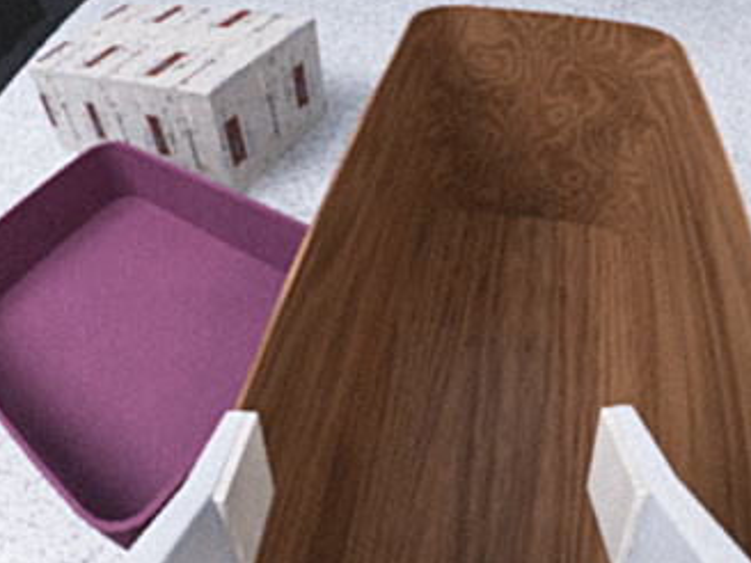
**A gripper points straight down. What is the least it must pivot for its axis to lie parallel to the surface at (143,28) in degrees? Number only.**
90

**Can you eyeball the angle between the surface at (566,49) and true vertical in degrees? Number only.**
0

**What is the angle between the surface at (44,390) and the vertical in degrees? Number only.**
90

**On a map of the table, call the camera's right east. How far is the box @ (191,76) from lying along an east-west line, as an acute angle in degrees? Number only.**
28

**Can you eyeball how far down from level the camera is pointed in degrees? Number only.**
48

